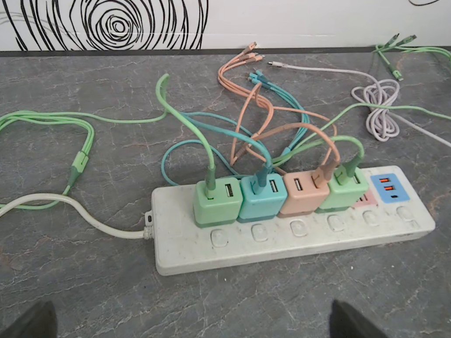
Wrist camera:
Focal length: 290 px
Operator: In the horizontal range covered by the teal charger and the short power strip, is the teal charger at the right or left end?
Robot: right
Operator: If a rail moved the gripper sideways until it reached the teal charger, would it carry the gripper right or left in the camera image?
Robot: right
